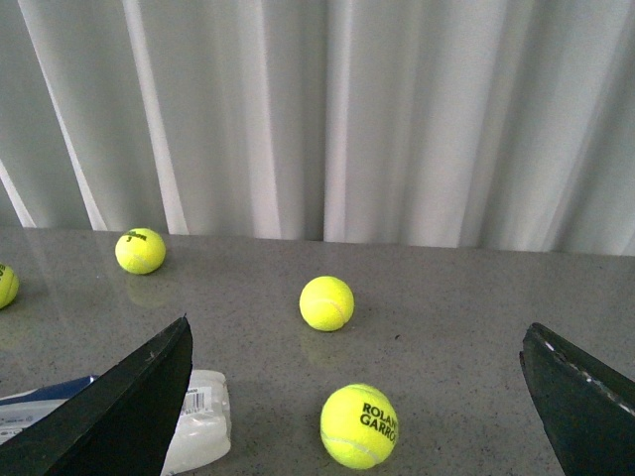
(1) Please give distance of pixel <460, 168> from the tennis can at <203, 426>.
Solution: about 49.7 cm
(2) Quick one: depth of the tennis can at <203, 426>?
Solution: about 32.8 cm
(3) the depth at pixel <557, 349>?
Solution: about 8.6 cm
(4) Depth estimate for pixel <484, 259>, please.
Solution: about 65.6 cm
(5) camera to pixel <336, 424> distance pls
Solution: about 32.8 cm
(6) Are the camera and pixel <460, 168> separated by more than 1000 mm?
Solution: no
